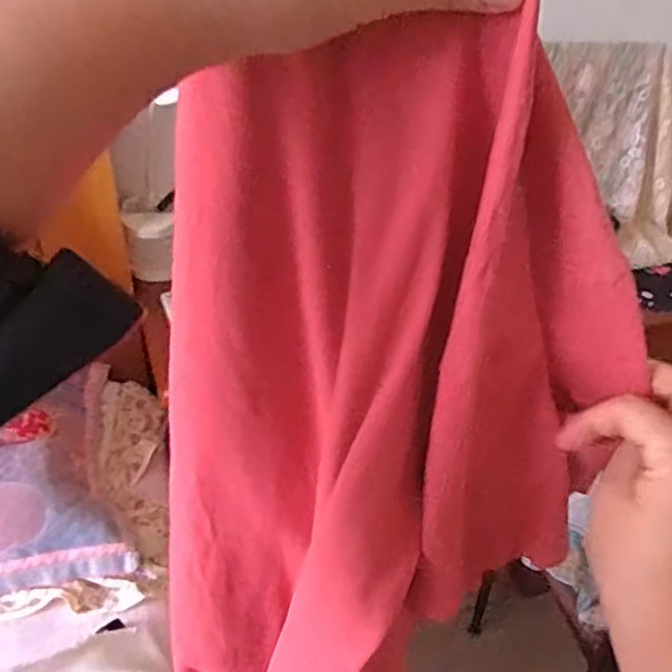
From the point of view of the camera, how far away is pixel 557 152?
0.990ft

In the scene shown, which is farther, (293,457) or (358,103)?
(293,457)

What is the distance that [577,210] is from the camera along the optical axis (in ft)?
1.025

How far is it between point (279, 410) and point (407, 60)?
7.32 inches

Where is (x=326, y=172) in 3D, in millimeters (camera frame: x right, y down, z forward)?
(-2, -66, 308)

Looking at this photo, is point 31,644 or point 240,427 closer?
point 240,427

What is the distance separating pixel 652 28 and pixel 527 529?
1352 mm

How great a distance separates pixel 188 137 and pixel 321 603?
0.245 m

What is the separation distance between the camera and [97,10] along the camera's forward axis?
22.1 cm

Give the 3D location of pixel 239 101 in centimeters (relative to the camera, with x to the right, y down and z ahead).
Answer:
(-3.5, -8.9, 29.9)

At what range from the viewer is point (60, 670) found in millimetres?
714

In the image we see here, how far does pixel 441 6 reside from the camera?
0.884 ft

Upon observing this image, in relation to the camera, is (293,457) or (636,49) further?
(636,49)

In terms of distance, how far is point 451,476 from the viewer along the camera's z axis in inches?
14.35

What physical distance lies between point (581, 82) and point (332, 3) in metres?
1.203

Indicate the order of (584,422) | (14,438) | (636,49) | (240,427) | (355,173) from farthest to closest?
(636,49) > (14,438) > (240,427) > (584,422) > (355,173)

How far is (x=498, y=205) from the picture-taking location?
0.291 metres

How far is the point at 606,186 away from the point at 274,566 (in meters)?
1.217

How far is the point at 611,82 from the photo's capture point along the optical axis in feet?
4.449

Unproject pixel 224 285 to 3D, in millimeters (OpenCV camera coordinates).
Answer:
(-49, -21, 343)

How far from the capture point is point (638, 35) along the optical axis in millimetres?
1429

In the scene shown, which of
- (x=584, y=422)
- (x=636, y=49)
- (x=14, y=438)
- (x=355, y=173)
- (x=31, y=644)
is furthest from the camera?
(x=636, y=49)

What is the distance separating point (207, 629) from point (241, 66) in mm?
383
